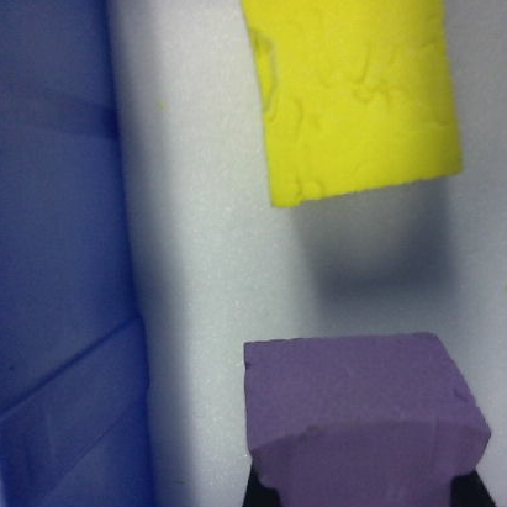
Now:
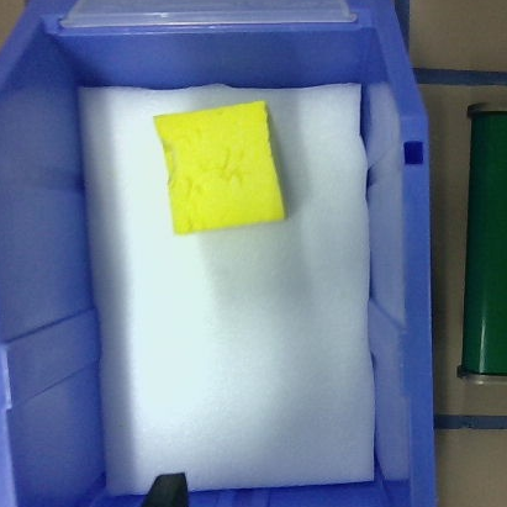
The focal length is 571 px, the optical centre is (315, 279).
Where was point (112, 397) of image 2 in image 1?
[168, 444]
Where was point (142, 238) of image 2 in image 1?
[204, 208]
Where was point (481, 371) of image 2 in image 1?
out of view
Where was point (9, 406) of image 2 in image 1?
out of view
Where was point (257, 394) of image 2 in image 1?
hidden
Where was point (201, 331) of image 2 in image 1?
hidden
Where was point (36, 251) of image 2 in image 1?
[40, 239]
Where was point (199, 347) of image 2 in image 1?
hidden
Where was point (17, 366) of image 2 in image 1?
[18, 452]
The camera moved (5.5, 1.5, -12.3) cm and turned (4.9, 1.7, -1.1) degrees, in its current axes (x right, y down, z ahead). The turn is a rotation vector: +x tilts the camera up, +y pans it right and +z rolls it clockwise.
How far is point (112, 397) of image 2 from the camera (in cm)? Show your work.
Match in image 1: (168, 444)
Lens distortion: small
Without the rotation = (168, 444) rotated by (-4.9, -1.7, 1.1) degrees = (141, 497)
Shift in y = 497 - 397 = 100 px
Pixels from centre = 497 - 279 = 218 px
Depth = (focal length * move down - pixels from centre * move ahead) / shift = (571 * 1.5 - 218 * (-12.3)) / 100 = (856.5 - (-2681.4)) / 100 = 3537.9 / 100 = 35.4 cm
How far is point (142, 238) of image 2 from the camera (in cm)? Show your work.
Match in image 1: (204, 208)
Lens distortion: small
Without the rotation = (204, 208) rotated by (-4.9, -1.7, 1.1) degrees = (188, 255)
Shift in x = 188 - 142 = 46 px
Pixels from centre = 188 - 315 = -127 px
Depth = (focal length * move right - pixels from centre * move ahead) / shift = (571 * 5.5 - (-127) * (-12.3)) / 46 = (3140.5 - 1562.1) / 46 = 1578.4 / 46 = 34.3 cm
